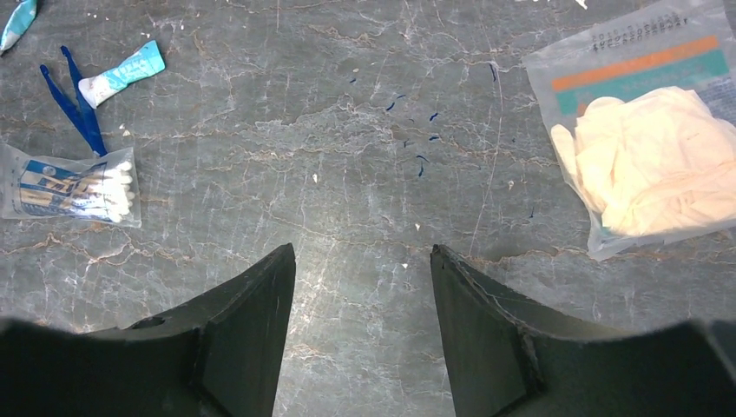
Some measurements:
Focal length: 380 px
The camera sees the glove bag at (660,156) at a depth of 188 millimeters.
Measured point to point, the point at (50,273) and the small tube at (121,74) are 164 millimeters apart.
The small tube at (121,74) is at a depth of 282 millimeters.
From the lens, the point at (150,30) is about 291 millimeters away.
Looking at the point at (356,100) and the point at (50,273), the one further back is the point at (50,273).
